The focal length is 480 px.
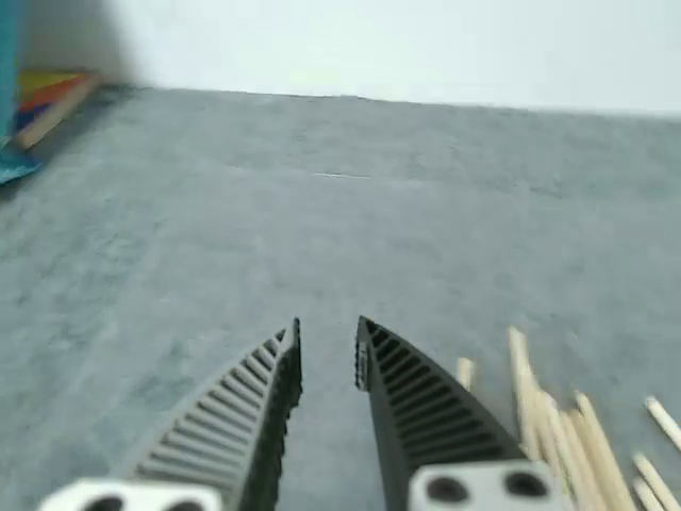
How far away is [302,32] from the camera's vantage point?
15.31 inches

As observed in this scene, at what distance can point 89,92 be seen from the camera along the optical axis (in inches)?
16.84

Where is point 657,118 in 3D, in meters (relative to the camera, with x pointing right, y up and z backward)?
(0.255, 0.110, -0.386)

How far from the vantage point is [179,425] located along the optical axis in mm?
90

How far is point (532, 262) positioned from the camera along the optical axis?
0.281 meters

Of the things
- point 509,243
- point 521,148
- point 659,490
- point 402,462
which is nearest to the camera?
point 402,462

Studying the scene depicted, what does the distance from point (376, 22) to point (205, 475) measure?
37.2 centimetres

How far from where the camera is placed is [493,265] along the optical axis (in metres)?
0.280

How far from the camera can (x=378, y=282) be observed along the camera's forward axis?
10.80 inches

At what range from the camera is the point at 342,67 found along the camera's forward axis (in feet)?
1.323

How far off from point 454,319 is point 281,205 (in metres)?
0.138

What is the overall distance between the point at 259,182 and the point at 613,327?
23.5 cm

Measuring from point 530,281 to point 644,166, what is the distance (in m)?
0.150

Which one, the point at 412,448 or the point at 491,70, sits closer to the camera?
the point at 412,448

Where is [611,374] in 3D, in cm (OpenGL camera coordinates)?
(13.1, -5.7, -23.2)

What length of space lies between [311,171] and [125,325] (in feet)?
0.531

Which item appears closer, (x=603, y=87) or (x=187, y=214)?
(x=187, y=214)

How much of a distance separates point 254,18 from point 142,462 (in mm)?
380

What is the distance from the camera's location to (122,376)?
23.8cm

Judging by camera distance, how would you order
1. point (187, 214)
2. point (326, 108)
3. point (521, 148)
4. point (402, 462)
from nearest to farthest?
1. point (402, 462)
2. point (187, 214)
3. point (521, 148)
4. point (326, 108)

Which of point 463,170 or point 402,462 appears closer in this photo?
point 402,462

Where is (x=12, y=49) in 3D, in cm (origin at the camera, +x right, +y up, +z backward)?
(-22.8, 14.4, -33.4)

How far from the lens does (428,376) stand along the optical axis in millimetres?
104
